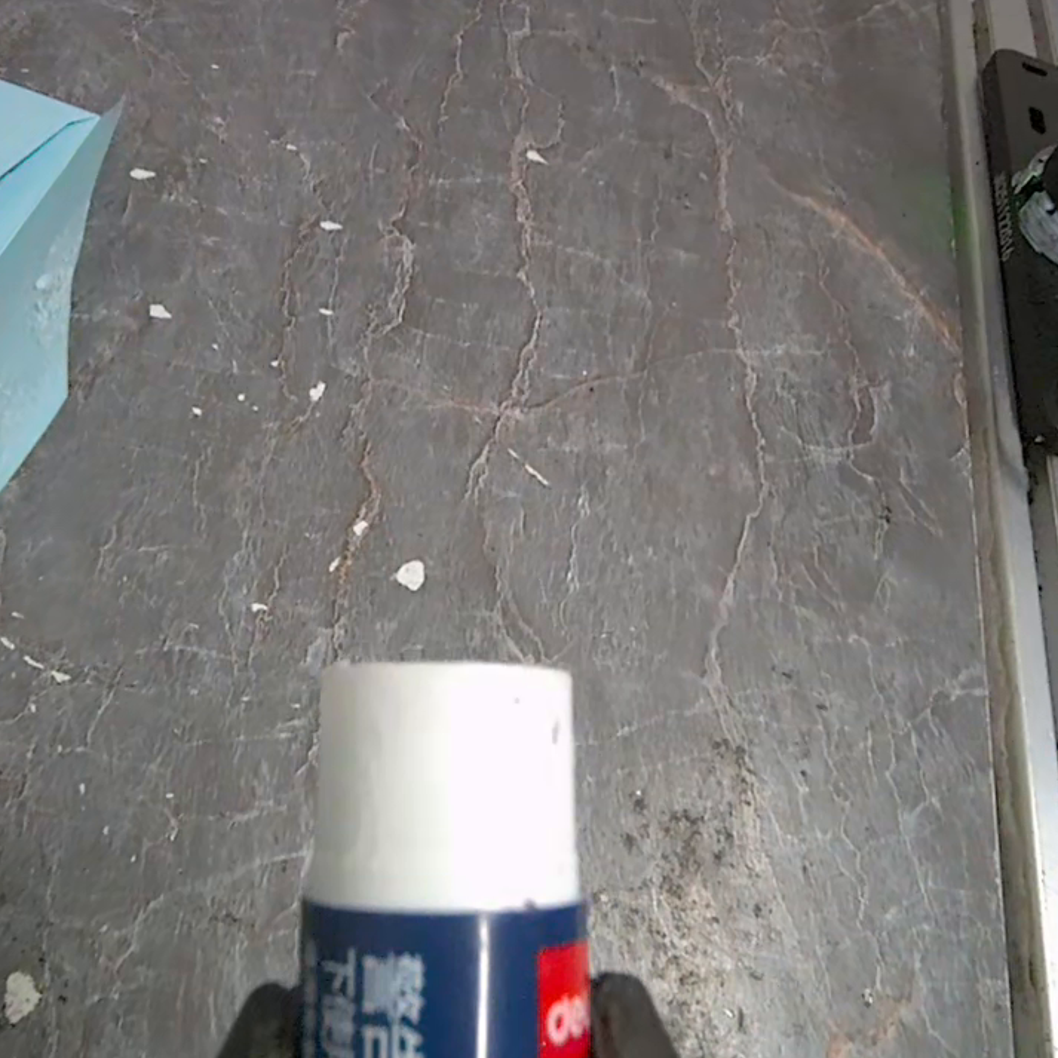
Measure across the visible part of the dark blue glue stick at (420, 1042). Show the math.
True span ≈ 2.2 cm
Opposite edges: (303, 1042), (588, 1042)
Apparent span = 588 - 303 = 285 px
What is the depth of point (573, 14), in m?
0.381
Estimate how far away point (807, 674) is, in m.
0.247
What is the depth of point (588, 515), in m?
0.260
